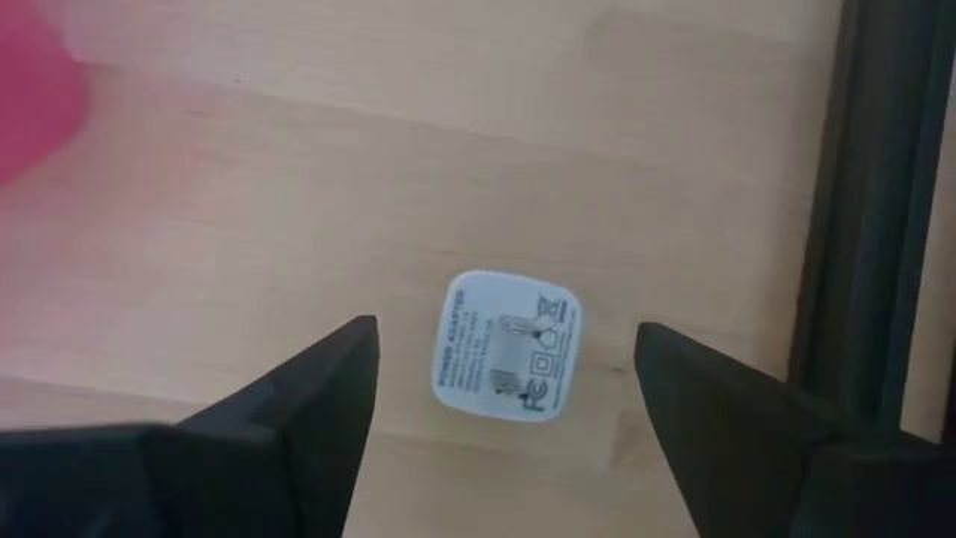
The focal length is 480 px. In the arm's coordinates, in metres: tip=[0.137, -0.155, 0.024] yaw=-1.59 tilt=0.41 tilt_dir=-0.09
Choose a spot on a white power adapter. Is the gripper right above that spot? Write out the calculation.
White power adapter: pixel (508, 347)
Going straight down, the gripper lands at: (512, 337)
Offset right in the picture: about -0.001 m
Offset up in the picture: about -0.003 m
Picture right, in the arm's axes = (cos(yaw), sin(yaw)) = (cos(-1.59), sin(-1.59)) = (-0.019, -1.000)
Picture up, in the arm's axes = (-sin(yaw), cos(yaw)) = (1.000, -0.019)
Move = offset right * picture right + offset up * picture up = -0.001 * (-0.019, -1.000) + (-0.003) * (1.000, -0.019) = (-0.003, 0.001) m
New position = tip + move = (0.137, -0.155) + (-0.003, 0.001) = (0.134, -0.154) m
Length of the move = sqrt((-0.003)^2 + 0.001^2) = 0.003 m
Lined up (within 0.02 m)? 0.003 < 0.02, so yes
